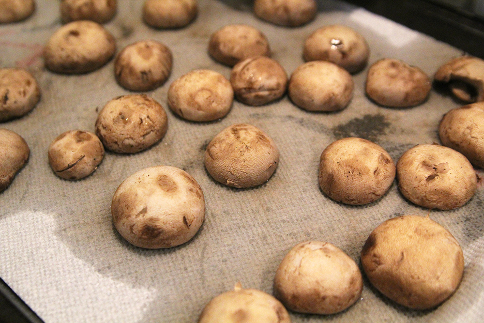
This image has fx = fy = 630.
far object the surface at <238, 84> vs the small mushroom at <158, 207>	surface at <238, 84>
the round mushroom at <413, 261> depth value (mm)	248
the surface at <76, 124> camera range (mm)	321
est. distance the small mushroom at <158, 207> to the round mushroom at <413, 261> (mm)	105
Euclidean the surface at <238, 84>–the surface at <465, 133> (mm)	113
